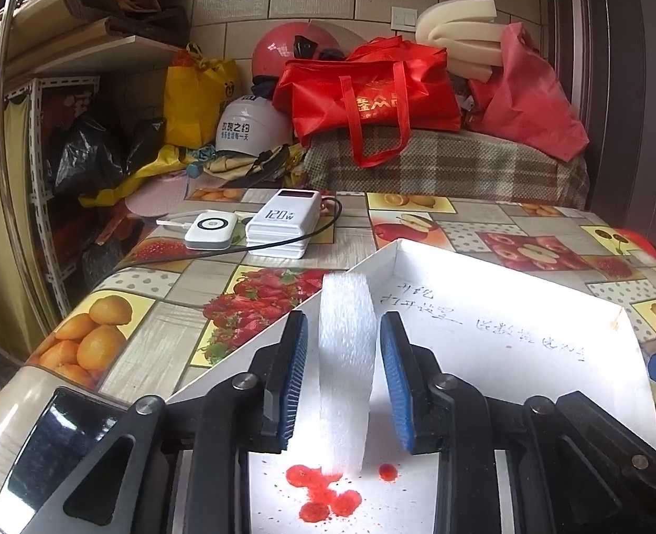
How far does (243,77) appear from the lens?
0.876 m

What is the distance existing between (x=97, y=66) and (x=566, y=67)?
1381 millimetres

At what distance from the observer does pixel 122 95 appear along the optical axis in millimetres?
822

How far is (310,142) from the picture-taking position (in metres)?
0.681

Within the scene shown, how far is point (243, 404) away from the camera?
0.241 ft

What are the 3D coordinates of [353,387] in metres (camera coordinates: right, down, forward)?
(0.010, 0.046, 0.118)

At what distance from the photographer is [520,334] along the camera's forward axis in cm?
25.1

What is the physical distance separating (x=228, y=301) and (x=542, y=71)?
840 mm

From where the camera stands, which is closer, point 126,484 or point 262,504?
point 126,484

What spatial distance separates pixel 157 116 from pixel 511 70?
1009mm

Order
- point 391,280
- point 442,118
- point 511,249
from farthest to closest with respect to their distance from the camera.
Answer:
point 442,118
point 511,249
point 391,280

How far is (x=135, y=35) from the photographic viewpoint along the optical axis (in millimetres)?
469

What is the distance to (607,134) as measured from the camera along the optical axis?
568 millimetres

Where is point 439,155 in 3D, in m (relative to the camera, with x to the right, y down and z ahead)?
(0.250, -0.250, 0.667)

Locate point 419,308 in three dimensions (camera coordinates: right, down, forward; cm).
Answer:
(8.3, 3.9, 28.7)

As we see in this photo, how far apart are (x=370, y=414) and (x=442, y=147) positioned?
63.8 cm

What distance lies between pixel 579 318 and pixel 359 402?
0.253 m

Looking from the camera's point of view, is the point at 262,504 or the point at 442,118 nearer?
the point at 262,504

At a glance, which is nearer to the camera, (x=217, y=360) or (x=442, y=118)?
(x=217, y=360)

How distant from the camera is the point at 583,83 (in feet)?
1.936

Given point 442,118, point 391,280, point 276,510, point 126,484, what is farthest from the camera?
point 442,118

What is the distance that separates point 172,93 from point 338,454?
0.840 metres

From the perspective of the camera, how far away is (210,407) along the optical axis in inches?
2.75
